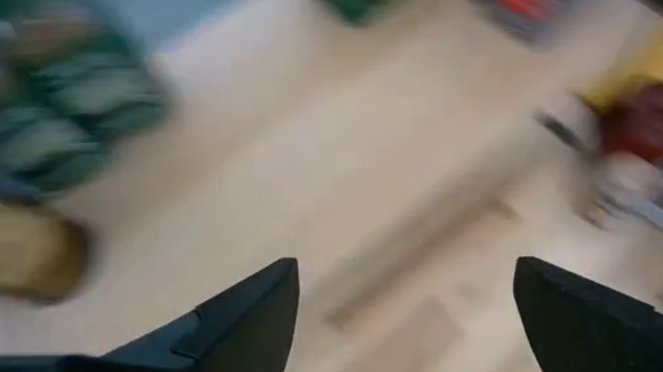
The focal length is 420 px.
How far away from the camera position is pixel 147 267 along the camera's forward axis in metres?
0.229

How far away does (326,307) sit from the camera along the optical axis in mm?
343

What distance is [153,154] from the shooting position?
258 mm

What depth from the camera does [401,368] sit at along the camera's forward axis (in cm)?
31.4

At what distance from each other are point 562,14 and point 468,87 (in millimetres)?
69

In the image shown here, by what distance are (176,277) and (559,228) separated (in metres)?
0.296

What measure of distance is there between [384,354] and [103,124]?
0.818 feet

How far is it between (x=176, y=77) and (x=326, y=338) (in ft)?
0.724

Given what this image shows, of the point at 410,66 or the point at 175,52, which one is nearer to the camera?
the point at 410,66

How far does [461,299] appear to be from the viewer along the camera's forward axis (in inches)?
12.93

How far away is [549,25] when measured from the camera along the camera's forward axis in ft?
0.784

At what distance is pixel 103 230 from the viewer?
0.243 meters

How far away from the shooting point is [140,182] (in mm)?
251

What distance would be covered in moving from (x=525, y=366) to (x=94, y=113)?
1.089 ft

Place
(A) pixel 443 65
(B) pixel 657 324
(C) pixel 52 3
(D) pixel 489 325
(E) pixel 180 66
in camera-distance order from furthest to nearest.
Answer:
1. (D) pixel 489 325
2. (E) pixel 180 66
3. (A) pixel 443 65
4. (C) pixel 52 3
5. (B) pixel 657 324

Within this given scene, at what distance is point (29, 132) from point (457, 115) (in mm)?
219

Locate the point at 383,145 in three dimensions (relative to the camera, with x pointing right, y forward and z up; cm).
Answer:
(2.9, 23.4, 2.2)

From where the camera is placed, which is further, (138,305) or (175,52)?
(175,52)

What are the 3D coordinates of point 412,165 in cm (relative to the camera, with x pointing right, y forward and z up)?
(4.4, 22.6, 1.1)

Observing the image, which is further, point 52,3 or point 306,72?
point 306,72

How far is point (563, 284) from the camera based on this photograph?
0.081 m

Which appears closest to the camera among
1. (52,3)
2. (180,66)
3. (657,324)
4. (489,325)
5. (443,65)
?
(657,324)

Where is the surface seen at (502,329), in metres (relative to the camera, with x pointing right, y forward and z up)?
(0.133, 0.314, -0.112)
